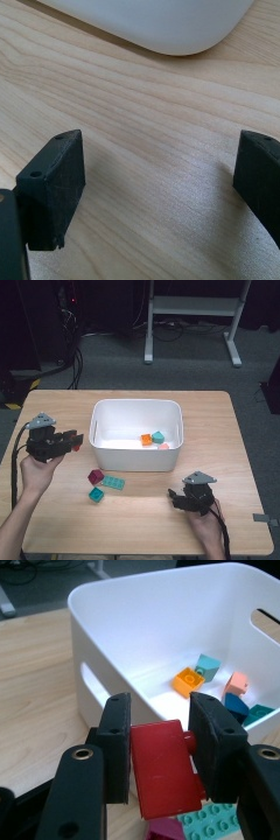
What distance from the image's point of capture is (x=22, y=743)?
0.898 ft

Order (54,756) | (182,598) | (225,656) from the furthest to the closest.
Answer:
(225,656), (182,598), (54,756)

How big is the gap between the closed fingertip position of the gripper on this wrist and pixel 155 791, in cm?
3.7

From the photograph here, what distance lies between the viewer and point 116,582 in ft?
0.780

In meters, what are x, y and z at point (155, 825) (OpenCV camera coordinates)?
(0.014, 0.110, 0.221)

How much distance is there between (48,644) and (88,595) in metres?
0.180

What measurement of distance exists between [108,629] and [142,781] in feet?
0.702

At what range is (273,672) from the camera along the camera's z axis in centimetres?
34.6

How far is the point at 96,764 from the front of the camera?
66mm

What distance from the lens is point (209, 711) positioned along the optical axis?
9.0 cm

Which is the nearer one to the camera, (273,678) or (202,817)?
(202,817)

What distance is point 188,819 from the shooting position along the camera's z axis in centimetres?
24.5

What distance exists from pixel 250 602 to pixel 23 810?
0.366 m

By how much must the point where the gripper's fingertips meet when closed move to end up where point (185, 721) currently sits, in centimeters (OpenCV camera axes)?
(5.0, 2.0, 21.5)

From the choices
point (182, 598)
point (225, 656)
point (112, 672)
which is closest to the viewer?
point (112, 672)

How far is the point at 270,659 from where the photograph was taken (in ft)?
1.127

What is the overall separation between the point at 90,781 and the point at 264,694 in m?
0.360

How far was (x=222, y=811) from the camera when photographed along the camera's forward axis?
257 mm

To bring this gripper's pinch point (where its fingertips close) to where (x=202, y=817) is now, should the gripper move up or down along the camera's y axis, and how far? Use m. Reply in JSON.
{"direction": "down", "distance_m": 0.108}

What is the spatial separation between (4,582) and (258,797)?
78.60 inches

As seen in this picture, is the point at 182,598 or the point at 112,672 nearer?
the point at 112,672

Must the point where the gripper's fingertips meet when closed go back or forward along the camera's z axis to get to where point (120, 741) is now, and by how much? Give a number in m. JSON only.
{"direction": "back", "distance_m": 0.037}

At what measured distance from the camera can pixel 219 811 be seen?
253mm

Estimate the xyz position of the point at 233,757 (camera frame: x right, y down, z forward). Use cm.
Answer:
(2.8, 1.7, 7.6)

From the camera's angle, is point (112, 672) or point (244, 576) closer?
point (112, 672)

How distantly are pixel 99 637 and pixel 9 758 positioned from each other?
158 millimetres

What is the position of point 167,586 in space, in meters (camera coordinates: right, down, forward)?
(0.030, -0.127, 0.282)
